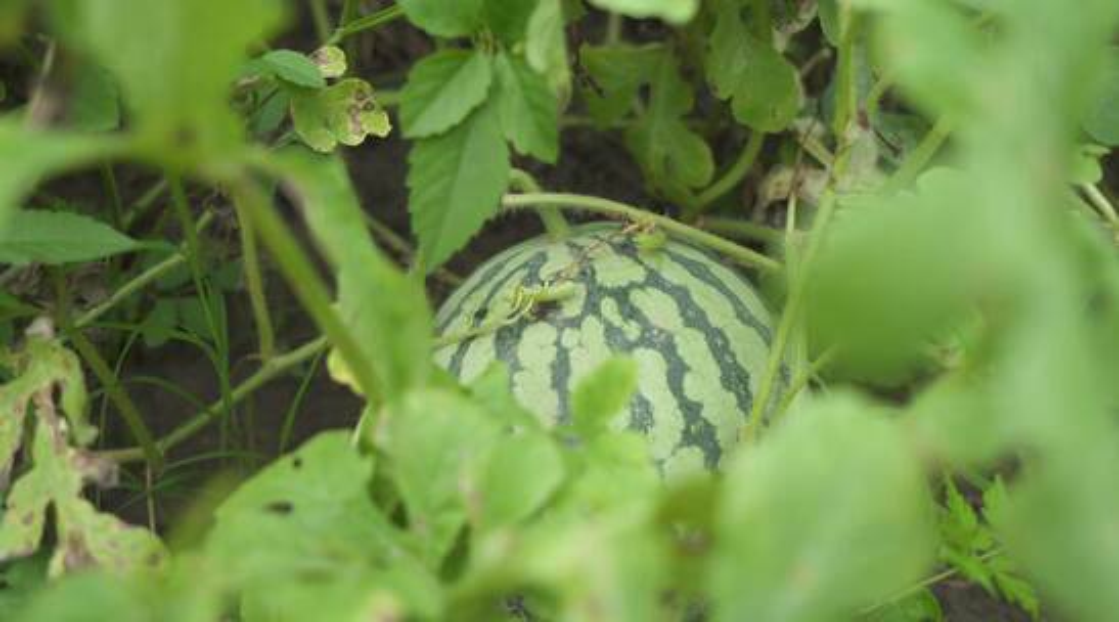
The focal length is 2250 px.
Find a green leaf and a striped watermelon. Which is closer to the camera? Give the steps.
Green leaf: pixel (363, 275), depth ≈ 107.0 cm
Striped watermelon: pixel (612, 318), depth ≈ 148.0 cm
Depths: 107.0 < 148.0
Answer: green leaf
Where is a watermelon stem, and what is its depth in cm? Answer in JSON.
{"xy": [647, 219], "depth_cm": 151.9}
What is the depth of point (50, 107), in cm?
105.1
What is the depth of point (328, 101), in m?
1.49
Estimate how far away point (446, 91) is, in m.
1.37
